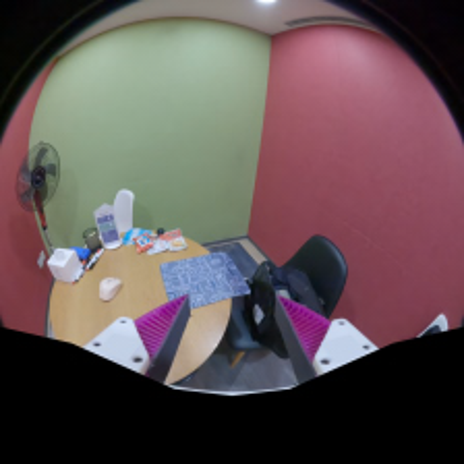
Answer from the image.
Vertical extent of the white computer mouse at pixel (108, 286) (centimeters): 4.0
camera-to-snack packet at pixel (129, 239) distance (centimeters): 81.9
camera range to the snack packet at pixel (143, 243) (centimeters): 76.8
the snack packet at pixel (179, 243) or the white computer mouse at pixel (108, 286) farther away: snack packet
